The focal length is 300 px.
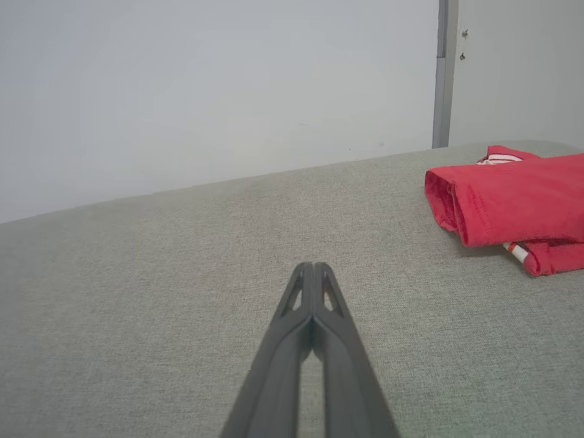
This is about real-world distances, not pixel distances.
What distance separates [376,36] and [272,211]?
0.386 m

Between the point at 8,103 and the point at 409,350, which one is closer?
the point at 409,350

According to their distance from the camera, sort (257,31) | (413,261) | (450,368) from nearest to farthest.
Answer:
(450,368) < (413,261) < (257,31)

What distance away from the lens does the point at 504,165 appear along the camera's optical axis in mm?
270

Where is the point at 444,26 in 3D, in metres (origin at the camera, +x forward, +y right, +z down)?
(0.511, 0.274, -0.346)

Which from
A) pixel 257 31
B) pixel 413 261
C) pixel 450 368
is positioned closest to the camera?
pixel 450 368

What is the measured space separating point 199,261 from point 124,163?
476mm

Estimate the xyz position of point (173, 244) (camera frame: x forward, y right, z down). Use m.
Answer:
(0.322, -0.125, 0.027)

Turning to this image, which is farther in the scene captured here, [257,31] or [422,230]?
[257,31]

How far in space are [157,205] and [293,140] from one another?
0.971ft

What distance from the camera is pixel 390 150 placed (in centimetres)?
60.6

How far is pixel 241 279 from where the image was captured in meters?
0.253

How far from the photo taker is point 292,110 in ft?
1.879

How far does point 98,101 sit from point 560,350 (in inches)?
29.03

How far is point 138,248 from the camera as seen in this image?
33.3cm

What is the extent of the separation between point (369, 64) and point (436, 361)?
507 mm

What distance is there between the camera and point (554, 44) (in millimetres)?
557

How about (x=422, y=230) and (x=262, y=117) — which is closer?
(x=422, y=230)

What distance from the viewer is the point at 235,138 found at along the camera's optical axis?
23.90 inches

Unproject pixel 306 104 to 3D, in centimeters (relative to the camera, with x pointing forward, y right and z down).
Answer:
(56.6, 2.9, -21.6)

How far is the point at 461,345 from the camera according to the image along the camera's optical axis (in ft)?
0.577

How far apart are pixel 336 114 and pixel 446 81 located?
0.765ft

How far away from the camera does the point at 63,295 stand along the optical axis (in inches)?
11.77
